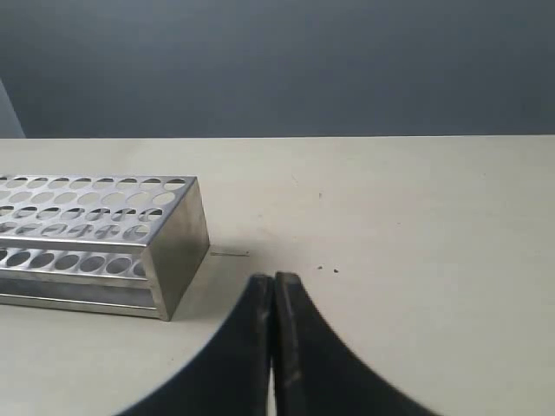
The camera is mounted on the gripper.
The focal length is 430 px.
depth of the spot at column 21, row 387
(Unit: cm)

33.4 cm

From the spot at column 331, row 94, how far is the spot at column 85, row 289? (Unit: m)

0.595 m

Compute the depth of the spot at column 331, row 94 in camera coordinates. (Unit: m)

0.833 m

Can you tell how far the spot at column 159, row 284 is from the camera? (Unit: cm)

36.1 cm

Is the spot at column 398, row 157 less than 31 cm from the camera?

no

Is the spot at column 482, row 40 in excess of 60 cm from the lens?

yes

